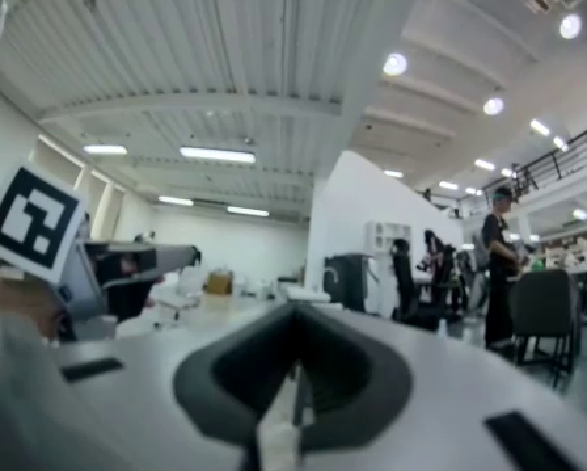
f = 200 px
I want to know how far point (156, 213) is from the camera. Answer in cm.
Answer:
Estimated at 643.0 centimetres.
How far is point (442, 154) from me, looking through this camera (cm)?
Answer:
About 671.4 centimetres.
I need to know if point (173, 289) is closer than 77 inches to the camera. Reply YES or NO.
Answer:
NO
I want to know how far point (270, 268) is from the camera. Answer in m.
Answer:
I'd estimate 6.682 metres.
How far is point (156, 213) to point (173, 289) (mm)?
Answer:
I get 5148 millimetres.
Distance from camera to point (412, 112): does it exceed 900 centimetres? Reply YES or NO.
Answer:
NO
